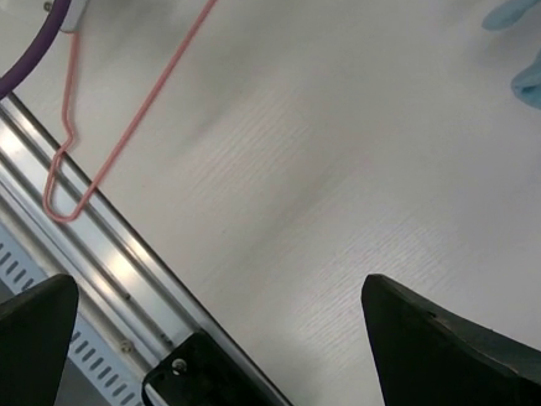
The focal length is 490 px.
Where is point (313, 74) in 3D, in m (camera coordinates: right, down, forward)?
(0.033, -0.100, 0.388)

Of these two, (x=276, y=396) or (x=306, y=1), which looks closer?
(x=306, y=1)

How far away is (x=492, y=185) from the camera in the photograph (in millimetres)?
379

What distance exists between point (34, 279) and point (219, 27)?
27.8 centimetres

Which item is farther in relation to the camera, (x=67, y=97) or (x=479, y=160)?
(x=67, y=97)

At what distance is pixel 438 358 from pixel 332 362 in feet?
1.052

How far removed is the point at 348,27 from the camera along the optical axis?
38.2 cm

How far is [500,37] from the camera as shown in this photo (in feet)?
1.215

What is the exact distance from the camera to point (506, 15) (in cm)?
27.3

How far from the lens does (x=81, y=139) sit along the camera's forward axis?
16.35 inches

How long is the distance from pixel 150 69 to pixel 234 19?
3.19 inches

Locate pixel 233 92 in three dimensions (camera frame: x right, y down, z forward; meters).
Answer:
(-0.031, -0.090, 0.396)

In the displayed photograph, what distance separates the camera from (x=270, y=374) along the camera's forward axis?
0.411m

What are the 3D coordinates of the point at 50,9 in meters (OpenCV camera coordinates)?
(-0.129, -0.113, 0.275)

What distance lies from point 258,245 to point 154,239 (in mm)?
91

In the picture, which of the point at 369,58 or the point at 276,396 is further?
the point at 276,396

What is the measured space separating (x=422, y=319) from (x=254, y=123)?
1.003 ft

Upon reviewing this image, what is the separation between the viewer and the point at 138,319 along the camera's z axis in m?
0.422

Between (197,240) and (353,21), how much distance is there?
214 mm

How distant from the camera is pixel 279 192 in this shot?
399 millimetres

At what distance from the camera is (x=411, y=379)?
4.49 inches
